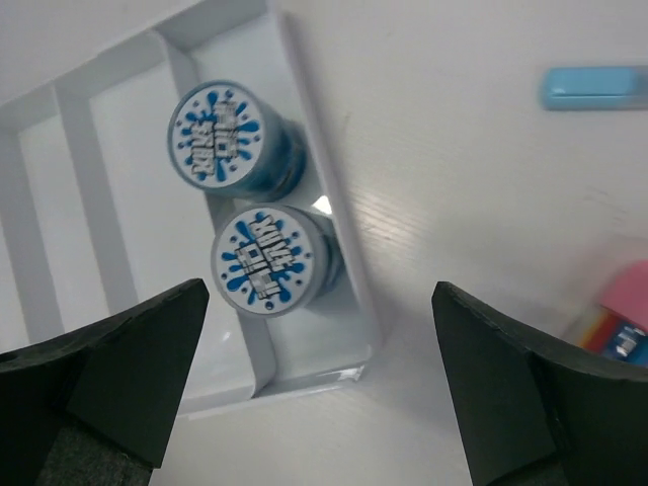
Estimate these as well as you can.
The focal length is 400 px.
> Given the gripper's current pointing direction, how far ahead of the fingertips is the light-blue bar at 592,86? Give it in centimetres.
About 13.9 cm along the axis.
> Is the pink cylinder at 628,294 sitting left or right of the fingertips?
Should be right.
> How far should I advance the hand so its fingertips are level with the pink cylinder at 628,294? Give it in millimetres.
37 mm forward.
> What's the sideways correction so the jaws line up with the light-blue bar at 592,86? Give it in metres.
About 0.159 m right.
